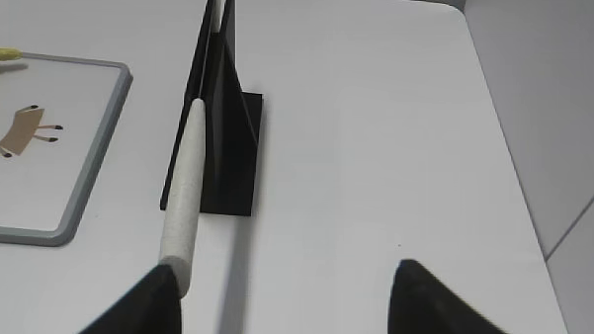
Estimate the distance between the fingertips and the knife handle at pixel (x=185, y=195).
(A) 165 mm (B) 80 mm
(A) 165 mm
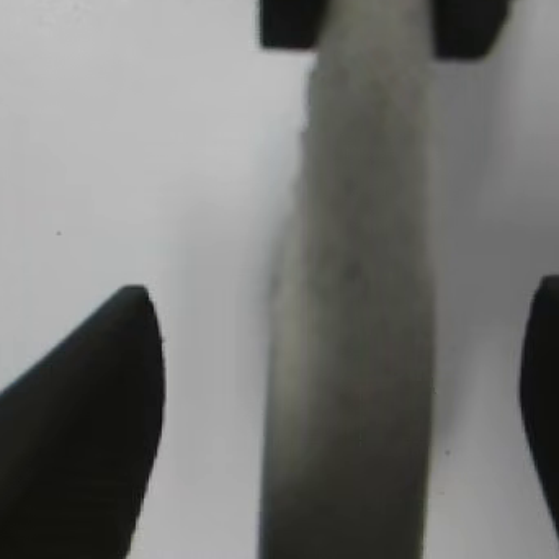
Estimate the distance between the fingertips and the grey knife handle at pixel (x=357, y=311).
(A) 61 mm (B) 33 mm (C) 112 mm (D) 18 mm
(A) 61 mm
